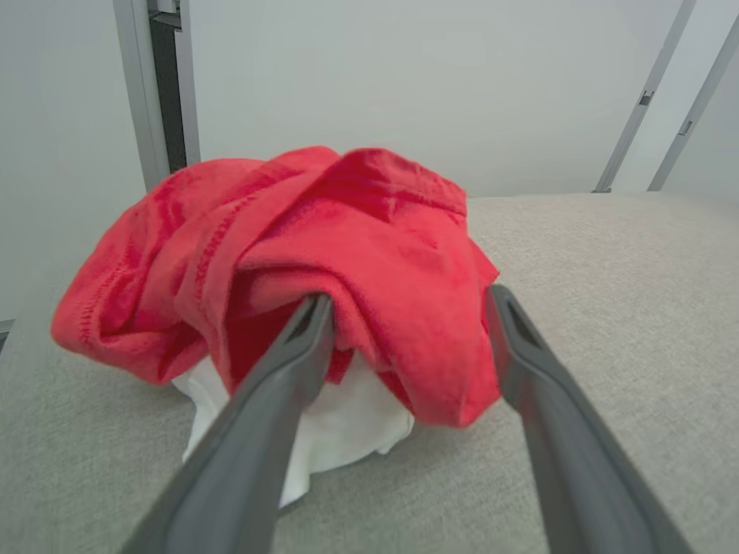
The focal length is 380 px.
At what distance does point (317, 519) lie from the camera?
143mm

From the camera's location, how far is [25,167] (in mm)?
483

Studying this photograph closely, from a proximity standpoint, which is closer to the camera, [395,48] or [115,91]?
[115,91]

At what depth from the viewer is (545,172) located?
0.942m

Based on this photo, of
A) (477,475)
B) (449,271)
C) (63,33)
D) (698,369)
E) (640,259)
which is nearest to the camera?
(449,271)

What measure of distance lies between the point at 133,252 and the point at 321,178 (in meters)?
0.101

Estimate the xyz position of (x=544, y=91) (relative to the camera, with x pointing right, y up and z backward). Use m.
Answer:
(0.382, 0.408, -0.781)

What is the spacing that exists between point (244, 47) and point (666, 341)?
577 mm

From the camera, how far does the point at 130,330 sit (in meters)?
0.168

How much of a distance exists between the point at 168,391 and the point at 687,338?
327mm

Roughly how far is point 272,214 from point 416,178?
5.2 centimetres

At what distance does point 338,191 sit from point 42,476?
172mm

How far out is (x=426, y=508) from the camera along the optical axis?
14.6cm

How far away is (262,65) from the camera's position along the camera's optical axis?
53.1cm

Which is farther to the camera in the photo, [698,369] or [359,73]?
[359,73]

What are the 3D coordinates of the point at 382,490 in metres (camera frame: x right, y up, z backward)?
(0.005, -0.086, -0.152)

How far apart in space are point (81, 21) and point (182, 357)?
473 mm

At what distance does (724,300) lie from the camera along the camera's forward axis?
0.290 metres

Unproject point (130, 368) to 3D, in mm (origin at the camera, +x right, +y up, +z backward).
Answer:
(-100, -39, -167)

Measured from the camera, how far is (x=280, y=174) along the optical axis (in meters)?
0.155

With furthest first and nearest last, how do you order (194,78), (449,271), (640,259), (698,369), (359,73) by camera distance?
(359,73), (194,78), (640,259), (698,369), (449,271)

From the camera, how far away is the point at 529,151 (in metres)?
0.869
